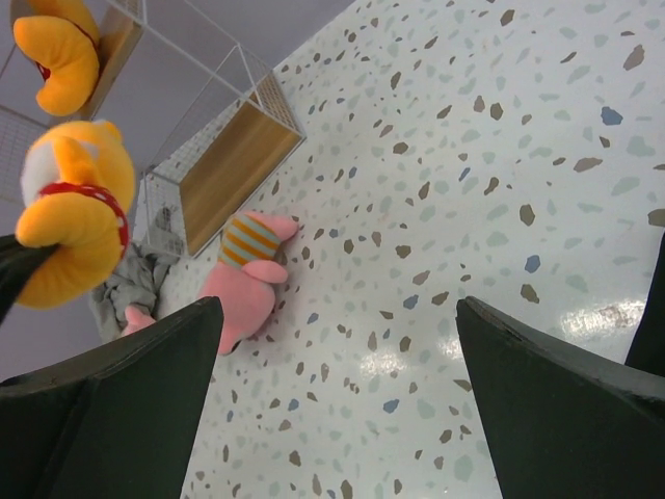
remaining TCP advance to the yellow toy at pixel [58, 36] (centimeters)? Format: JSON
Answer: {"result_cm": 34.7}
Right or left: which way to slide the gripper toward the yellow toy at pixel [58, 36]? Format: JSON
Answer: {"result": "left"}
